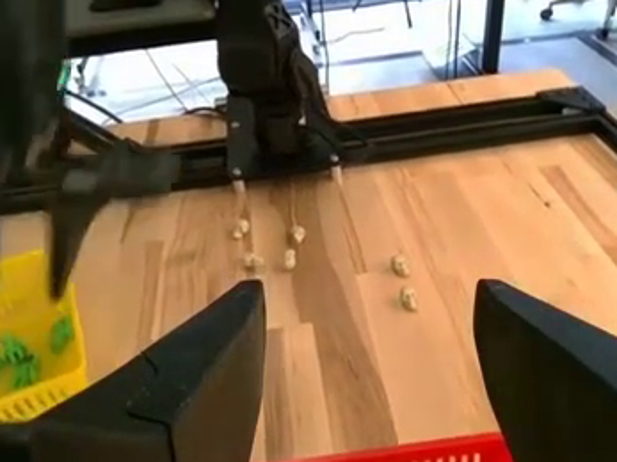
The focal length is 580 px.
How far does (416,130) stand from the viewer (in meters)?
0.679

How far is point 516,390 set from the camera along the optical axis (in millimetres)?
87

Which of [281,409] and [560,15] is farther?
[560,15]

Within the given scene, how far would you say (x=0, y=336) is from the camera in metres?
0.485

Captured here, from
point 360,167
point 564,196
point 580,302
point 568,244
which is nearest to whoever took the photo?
point 580,302

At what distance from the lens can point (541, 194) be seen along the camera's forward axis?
57.6 centimetres

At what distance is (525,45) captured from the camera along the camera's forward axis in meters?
2.982

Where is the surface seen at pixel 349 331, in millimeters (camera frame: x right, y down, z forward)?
(33, 79, 460)

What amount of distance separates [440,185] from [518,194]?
0.260 feet

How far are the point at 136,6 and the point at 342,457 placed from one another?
0.888 meters

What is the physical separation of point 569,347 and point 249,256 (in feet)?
1.554

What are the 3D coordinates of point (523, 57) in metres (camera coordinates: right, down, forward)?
(1.102, -0.886, 2.867)

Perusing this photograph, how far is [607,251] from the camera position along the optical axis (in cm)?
50.3

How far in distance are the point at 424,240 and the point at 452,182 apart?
103 millimetres

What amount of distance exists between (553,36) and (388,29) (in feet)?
2.974

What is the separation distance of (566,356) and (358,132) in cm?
61.8

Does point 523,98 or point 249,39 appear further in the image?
point 523,98

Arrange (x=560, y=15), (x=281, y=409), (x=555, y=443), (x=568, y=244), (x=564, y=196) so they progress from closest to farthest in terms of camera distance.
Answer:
(x=555, y=443) < (x=281, y=409) < (x=568, y=244) < (x=564, y=196) < (x=560, y=15)

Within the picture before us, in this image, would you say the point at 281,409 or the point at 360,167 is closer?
the point at 281,409

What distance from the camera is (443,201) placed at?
58.0 cm

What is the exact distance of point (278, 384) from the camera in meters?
0.427

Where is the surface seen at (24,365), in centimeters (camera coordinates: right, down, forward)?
(-22.1, 10.4, 45.7)

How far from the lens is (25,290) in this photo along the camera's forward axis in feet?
1.606
